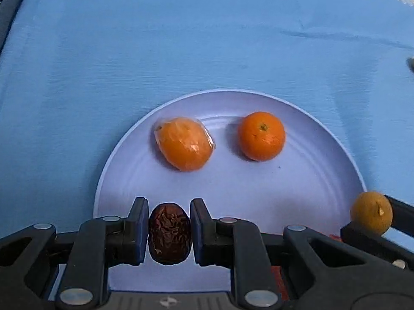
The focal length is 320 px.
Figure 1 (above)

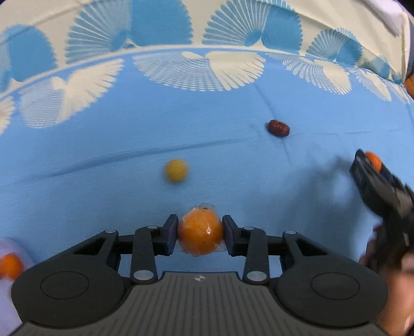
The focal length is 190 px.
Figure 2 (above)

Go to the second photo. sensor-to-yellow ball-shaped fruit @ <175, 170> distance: 212 mm
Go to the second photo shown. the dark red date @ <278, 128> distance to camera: 251 mm
